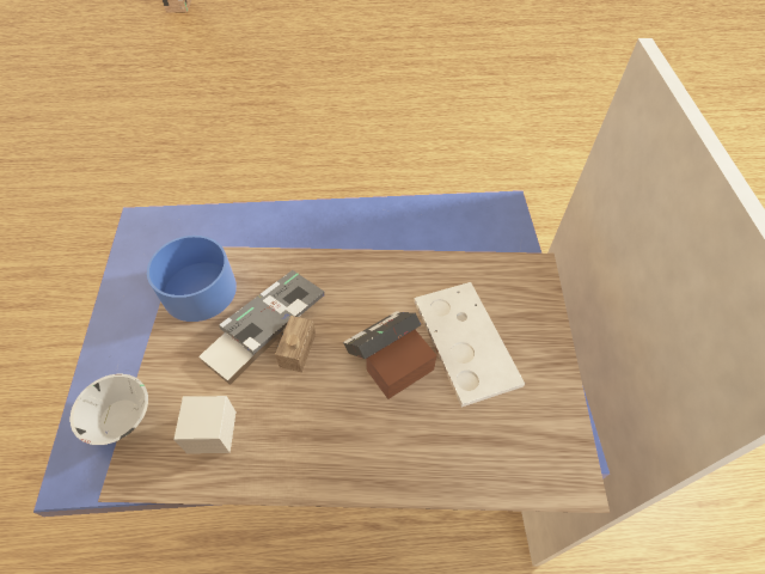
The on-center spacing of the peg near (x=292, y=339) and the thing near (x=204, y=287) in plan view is 203 mm.
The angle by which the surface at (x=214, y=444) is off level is 89 deg.
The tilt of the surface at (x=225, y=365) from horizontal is 0 deg.
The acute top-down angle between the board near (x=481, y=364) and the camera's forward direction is 19 deg.
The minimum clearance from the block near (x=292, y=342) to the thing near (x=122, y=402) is 172 mm.
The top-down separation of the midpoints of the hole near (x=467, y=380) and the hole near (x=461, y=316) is 105 mm.
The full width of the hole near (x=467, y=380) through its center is 32 mm.
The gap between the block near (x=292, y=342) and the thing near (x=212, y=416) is 85 mm.
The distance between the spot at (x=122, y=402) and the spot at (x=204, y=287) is 207 mm.
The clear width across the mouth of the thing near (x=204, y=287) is 109 mm.
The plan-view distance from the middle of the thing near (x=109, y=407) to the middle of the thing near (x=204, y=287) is 220 mm.
